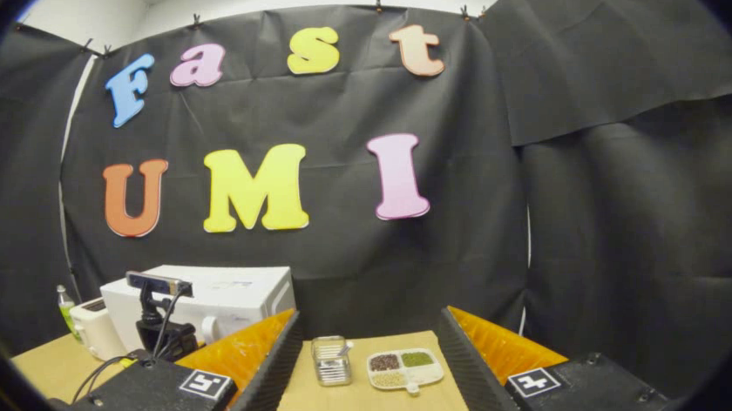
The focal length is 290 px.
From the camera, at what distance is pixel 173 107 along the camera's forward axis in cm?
81.3

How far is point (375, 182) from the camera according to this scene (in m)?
0.856

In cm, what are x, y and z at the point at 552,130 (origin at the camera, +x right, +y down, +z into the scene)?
(56.4, -25.5, 67.5)

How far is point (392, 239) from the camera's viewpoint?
33.09 inches

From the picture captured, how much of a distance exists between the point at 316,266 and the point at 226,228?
1.075 ft

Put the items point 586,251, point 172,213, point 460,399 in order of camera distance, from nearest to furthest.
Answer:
1. point 460,399
2. point 586,251
3. point 172,213

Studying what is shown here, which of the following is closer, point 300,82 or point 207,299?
point 207,299

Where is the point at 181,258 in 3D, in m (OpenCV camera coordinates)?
(-0.623, 0.204, 0.784)

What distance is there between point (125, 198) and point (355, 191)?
2.775ft

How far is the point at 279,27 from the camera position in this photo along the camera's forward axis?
2.928ft

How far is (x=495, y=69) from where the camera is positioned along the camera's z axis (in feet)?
2.987

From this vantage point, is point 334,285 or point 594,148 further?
point 334,285

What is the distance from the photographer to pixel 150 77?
2.526 feet

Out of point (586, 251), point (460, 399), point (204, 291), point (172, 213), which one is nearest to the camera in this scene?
point (460, 399)

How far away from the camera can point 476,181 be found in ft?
2.800

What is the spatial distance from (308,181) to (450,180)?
17.57 inches

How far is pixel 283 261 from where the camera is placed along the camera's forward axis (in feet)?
2.718

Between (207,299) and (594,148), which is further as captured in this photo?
(594,148)

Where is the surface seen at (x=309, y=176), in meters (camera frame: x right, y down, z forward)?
(-0.175, -0.103, 0.857)

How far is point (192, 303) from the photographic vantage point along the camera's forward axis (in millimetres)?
406

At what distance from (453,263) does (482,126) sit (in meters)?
0.530

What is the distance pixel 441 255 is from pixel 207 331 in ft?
2.263

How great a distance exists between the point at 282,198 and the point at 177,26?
1146 millimetres
